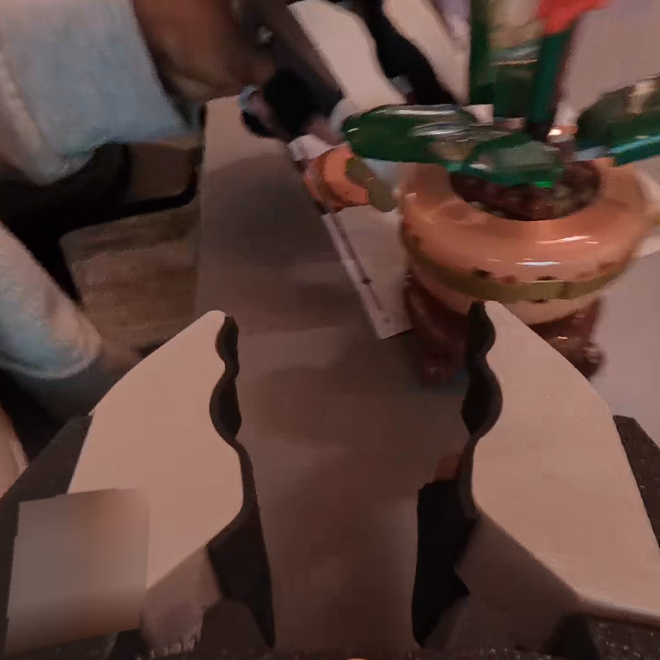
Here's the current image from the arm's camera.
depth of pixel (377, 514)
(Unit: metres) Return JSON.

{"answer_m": 0.168}

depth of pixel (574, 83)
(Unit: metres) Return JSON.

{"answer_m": 0.338}

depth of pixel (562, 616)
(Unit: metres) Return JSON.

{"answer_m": 0.059}

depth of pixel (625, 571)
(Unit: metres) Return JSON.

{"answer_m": 0.061}

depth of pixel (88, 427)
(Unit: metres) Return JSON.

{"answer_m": 0.088}

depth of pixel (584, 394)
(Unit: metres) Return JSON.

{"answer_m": 0.091}

